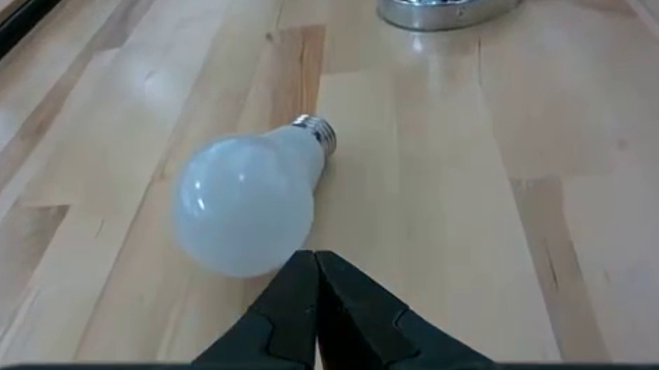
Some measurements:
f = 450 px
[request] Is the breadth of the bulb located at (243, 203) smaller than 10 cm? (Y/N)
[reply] Y.
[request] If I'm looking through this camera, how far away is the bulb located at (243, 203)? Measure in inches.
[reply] About 6.4 in.
